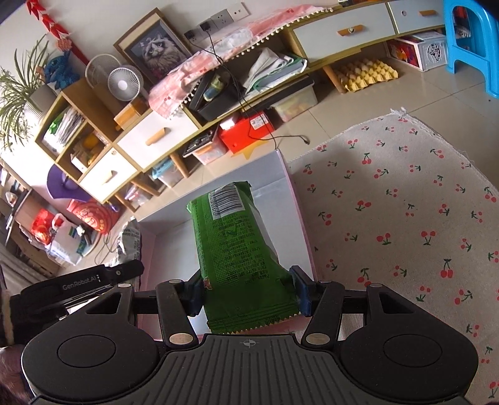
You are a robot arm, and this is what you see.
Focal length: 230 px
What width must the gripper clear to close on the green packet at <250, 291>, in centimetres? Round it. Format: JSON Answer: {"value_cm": 4}
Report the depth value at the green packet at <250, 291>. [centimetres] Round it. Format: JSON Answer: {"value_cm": 11}
